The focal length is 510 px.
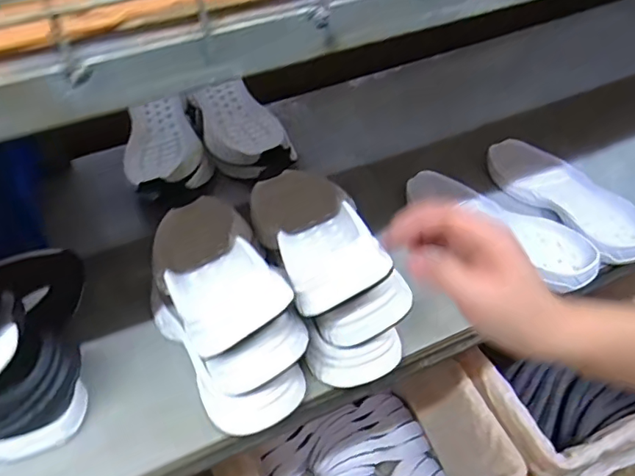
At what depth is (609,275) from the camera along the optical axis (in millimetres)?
649

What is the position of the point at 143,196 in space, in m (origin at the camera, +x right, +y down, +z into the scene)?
(-0.258, -0.062, 0.753)

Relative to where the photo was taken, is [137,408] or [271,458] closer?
[137,408]

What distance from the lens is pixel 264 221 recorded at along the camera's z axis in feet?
2.02

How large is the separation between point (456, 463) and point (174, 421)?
2.684 feet

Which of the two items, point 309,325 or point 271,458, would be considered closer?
point 309,325

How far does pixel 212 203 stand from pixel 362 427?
0.82 meters

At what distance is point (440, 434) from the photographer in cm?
114.3

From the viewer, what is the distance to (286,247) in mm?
502

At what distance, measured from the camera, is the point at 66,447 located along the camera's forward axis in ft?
1.65

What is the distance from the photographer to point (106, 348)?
563mm

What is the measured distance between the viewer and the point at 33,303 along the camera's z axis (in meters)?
0.55

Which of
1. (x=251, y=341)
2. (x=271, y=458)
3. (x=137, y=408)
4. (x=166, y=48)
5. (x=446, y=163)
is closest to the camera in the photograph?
(x=166, y=48)

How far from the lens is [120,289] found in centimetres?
99.8

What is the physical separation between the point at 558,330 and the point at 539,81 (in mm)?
1020

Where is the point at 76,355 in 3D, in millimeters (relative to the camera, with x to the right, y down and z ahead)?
(-238, 116, 501)

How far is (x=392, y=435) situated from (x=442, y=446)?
0.371 ft

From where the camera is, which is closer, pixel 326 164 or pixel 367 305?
pixel 367 305

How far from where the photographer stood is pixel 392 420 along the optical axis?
125.5cm

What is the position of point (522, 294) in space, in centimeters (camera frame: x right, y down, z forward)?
(12.5, 3.5, 31.0)

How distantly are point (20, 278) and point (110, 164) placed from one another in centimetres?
44.9

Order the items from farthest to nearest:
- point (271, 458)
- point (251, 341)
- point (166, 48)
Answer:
point (271, 458)
point (251, 341)
point (166, 48)
